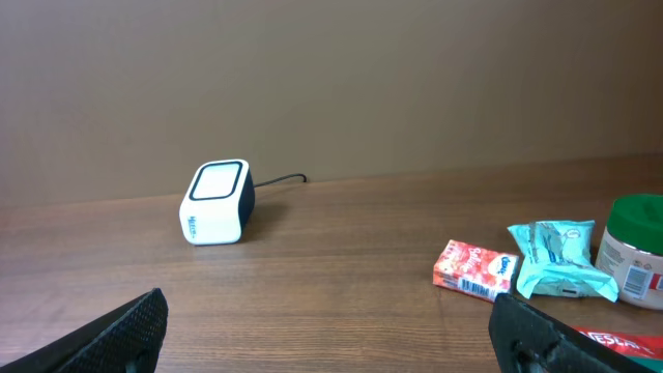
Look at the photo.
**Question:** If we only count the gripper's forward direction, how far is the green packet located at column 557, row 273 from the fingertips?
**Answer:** 173 millimetres

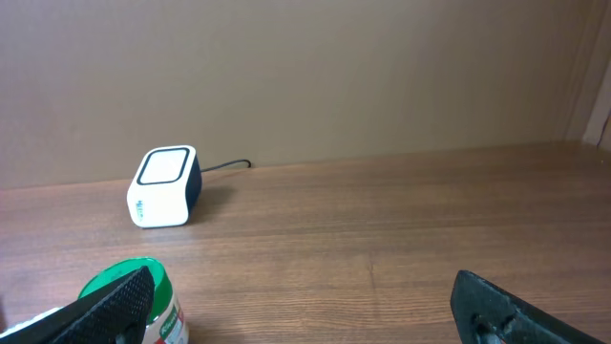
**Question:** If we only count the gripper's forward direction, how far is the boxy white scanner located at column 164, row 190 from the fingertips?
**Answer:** 329 millimetres

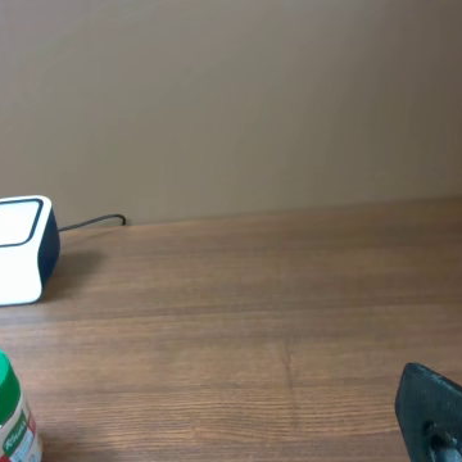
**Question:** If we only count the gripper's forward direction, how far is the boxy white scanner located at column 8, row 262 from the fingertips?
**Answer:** 324 millimetres

